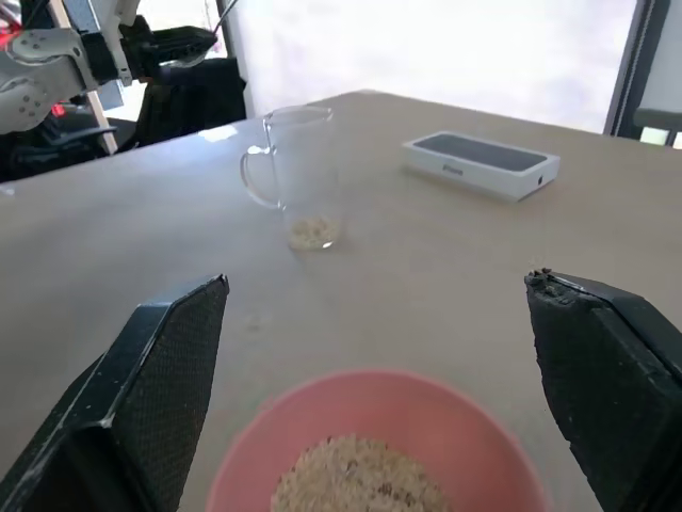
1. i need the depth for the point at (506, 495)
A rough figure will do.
7 inches.
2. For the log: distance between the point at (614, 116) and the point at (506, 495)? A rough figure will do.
30 inches.
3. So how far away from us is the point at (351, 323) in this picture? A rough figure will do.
13 inches.
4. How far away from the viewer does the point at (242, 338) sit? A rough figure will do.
13 inches.
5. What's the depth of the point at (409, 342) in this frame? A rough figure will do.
12 inches.
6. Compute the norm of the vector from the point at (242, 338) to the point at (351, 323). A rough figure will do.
3 inches.
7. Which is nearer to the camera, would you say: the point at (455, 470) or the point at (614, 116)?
The point at (455, 470).
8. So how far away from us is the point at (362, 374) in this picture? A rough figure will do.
9 inches.
